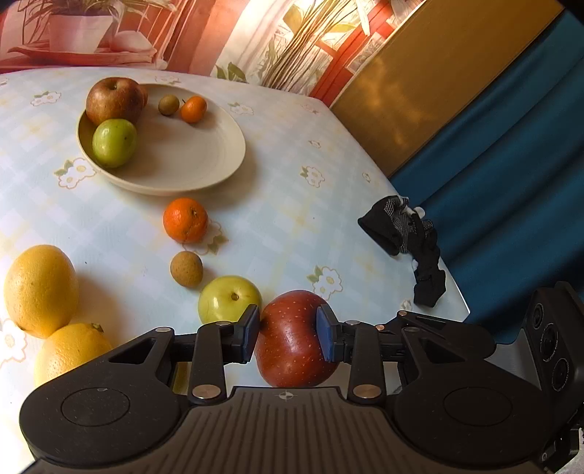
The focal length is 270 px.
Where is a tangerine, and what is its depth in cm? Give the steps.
Position in the image: (185, 219)
Opposite edges: (175, 240), (195, 200)
Size in pixels = sqrt((195 - 175)^2 + (240 - 200)^2) = 45 px
Physical size: about 3.7 cm
Distance = focal length * physical size / size in pixels = 270 * 3.7 / 45 = 22.2 cm
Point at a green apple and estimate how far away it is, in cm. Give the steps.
Position in the image: (223, 300)
Opposite edges: (198, 300), (260, 297)
Size in pixels = sqrt((260 - 198)^2 + (300 - 297)^2) = 62 px
Physical size: about 4.4 cm
Distance = focal length * physical size / size in pixels = 270 * 4.4 / 62 = 19.2 cm
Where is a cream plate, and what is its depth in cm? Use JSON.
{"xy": [177, 157], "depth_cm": 27.0}
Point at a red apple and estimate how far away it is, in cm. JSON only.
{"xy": [288, 354], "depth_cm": 14.0}
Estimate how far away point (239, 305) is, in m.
0.181
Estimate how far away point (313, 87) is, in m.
0.657
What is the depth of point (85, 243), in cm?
17.7
